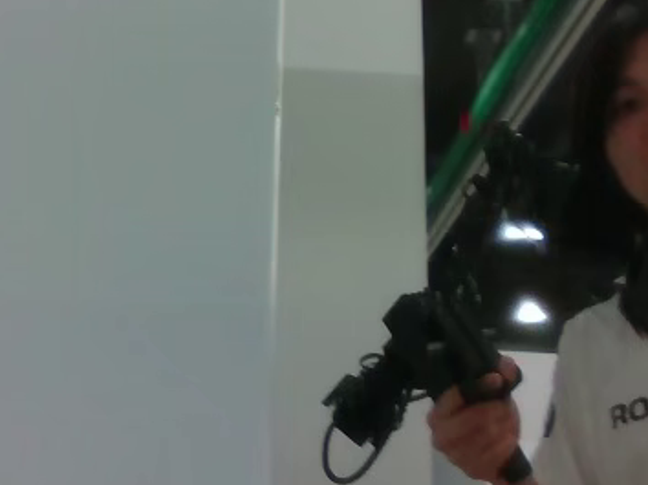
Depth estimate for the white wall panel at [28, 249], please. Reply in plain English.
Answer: Roughly 804 millimeters.
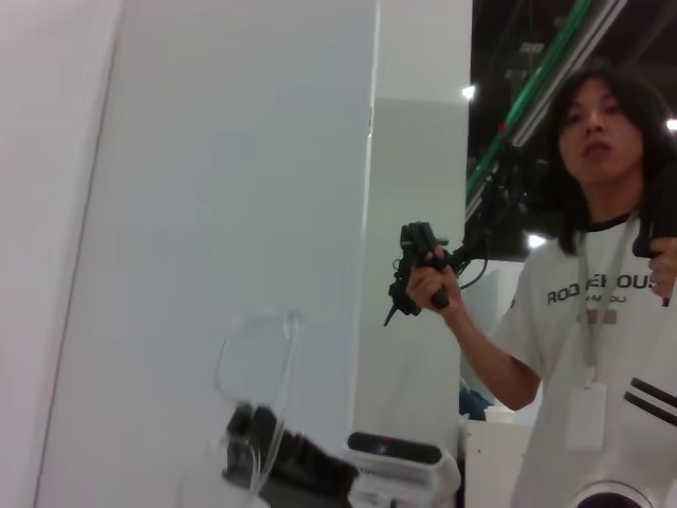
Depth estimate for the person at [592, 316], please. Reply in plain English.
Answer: Roughly 1042 millimeters.
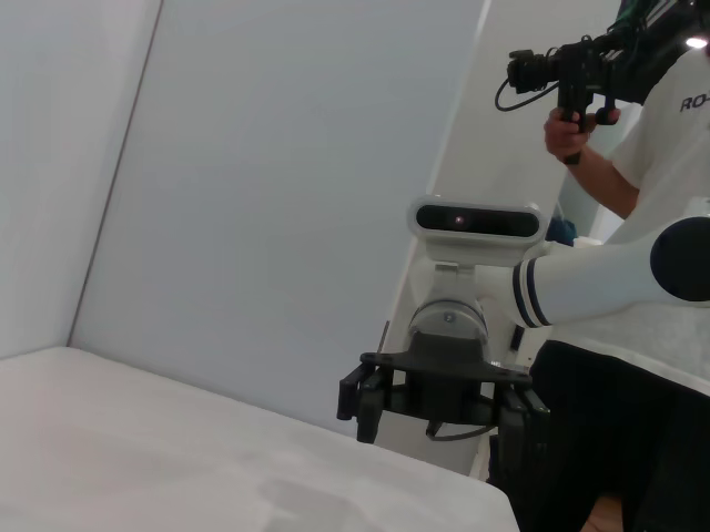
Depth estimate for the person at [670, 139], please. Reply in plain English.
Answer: Roughly 1083 millimeters.
